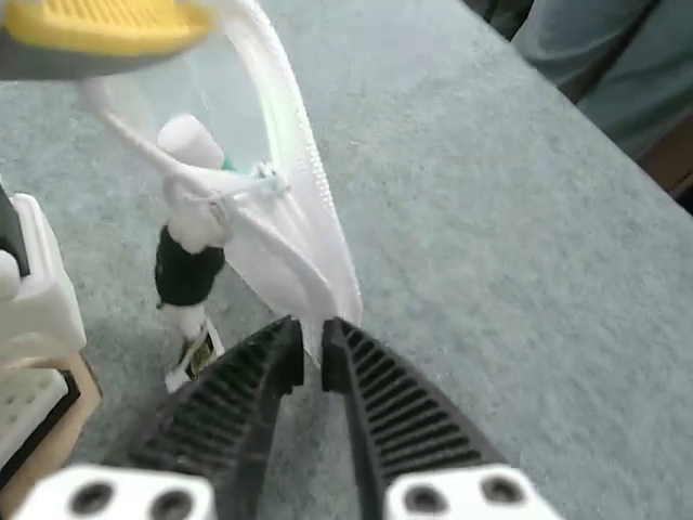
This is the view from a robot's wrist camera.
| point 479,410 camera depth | 30.9 cm. |
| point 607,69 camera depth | 86.4 cm. |
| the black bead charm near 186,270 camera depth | 17.7 cm. |
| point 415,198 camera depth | 39.1 cm. |
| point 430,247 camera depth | 36.9 cm. |
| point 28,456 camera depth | 22.0 cm. |
